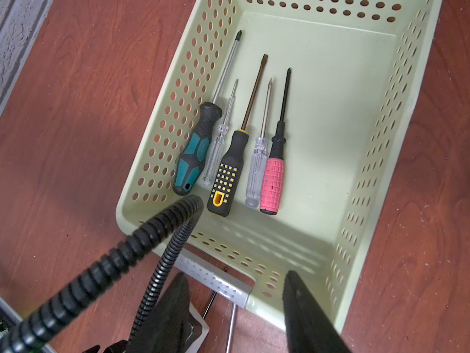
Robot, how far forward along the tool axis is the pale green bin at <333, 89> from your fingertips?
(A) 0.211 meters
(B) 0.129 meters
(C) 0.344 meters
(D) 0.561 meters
(A)
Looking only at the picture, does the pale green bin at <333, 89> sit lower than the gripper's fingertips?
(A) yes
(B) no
(B)
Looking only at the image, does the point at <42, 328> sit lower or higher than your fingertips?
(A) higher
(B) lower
(B)
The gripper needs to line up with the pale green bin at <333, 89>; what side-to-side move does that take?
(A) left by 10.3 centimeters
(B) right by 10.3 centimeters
(B)
